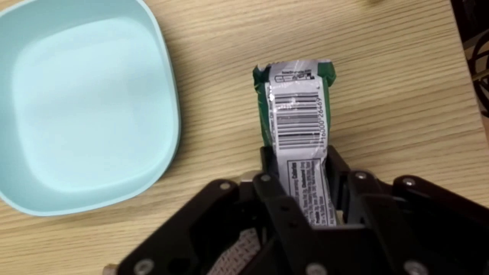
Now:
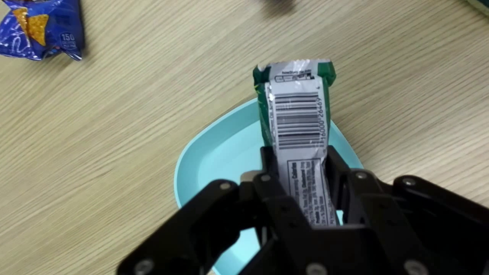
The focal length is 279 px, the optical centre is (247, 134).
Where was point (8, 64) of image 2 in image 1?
out of view
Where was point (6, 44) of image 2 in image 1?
out of view
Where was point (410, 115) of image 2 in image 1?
[254, 63]
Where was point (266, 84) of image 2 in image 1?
moved
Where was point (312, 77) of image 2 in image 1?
moved
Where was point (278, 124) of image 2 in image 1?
moved
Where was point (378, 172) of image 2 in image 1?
[204, 114]
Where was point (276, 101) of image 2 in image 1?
moved
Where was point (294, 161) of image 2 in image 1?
moved
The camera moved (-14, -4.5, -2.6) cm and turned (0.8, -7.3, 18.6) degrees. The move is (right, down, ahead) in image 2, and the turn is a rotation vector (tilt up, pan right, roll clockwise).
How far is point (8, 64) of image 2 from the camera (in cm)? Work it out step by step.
Same point in image 1: out of view, so can't triangulate
Depth ≈ 40.2 cm
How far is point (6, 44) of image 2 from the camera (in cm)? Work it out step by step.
Same point in image 1: out of view, so can't triangulate
Depth ≈ 35.0 cm
